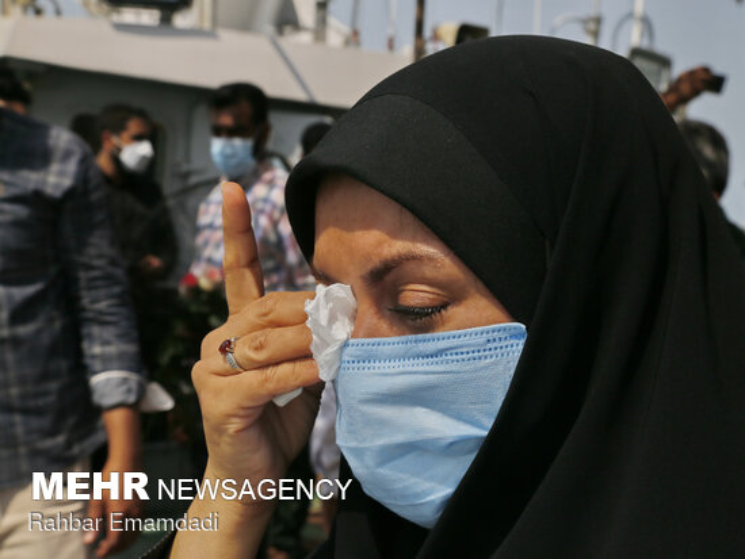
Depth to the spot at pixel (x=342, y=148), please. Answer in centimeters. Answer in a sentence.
Relative to the camera, the spot at pixel (x=342, y=148) sits at a depth of 83.5 centimeters.
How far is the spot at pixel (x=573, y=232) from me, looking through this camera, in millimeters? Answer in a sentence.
The spot at pixel (x=573, y=232) lies at roughly 784 millimeters from the camera.
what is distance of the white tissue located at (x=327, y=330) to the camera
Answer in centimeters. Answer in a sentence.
From where the picture was taken, the white tissue located at (x=327, y=330) is about 83.4 centimeters away.
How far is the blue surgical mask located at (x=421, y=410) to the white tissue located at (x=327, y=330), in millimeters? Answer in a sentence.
The white tissue located at (x=327, y=330) lies at a distance from the blue surgical mask located at (x=421, y=410) of about 80 millimeters.
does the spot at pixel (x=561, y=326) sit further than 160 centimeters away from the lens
No.
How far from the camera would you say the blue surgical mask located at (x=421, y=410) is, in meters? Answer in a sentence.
The z-distance from the camera to the blue surgical mask located at (x=421, y=410) is 0.846 meters.
